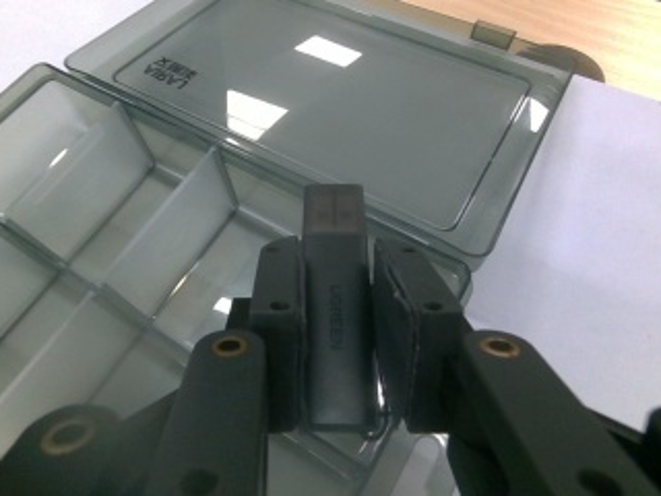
Quick sanity check: the small black block at pixel x=335, y=300 more than 6 cm out from the camera? -> yes
Does pixel x=319, y=170 or pixel x=416, y=375 sit farther from the camera? -> Pixel x=319, y=170, by depth.
Please tell me the depth of pixel x=657, y=306 as seen from the camera. In cm, please. -> That's 17.3 cm.
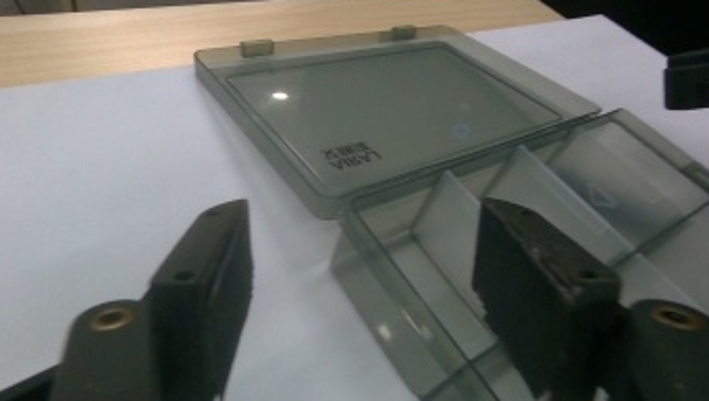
Quick sanity check: the flat lid at pixel x=387, y=113 more than 11 cm out from the camera? -> yes
Does pixel x=687, y=71 or pixel x=190, y=356 sit farther from the camera? -> Pixel x=687, y=71, by depth.
Please tell me the depth of pixel x=200, y=57 as seen from the camera. In cm, please. -> That's 24.0 cm.
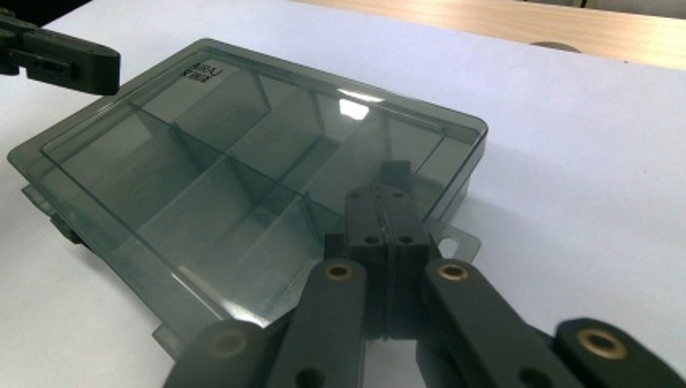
Quick sanity check: the box at pixel x=245, y=136 more than 8 cm out from the camera? -> yes
Does pixel x=282, y=243 or pixel x=581, y=41 sit farther from the camera? -> Pixel x=581, y=41, by depth.
Please tell me the depth of pixel x=141, y=364 as seen from the camera. In cm, please. -> That's 15.4 cm.
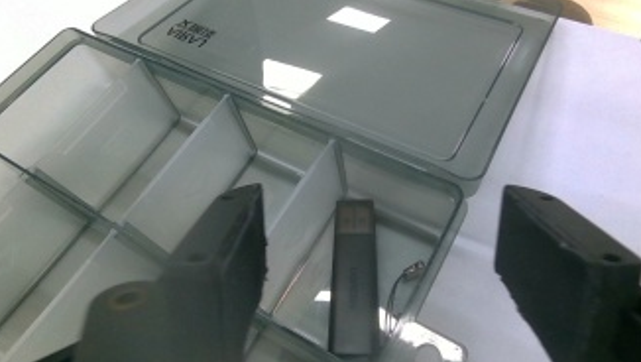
Quick sanity check: the smoky grey organiser box at pixel x=187, y=168 more than 8 cm out from the camera? -> yes
Does pixel x=95, y=122 or the dark USB stick at pixel x=354, y=278 sit farther from the camera? -> Pixel x=95, y=122, by depth.
Please tell me the depth of pixel x=628, y=117 as seen from the camera. In cm, please. -> That's 18.5 cm.
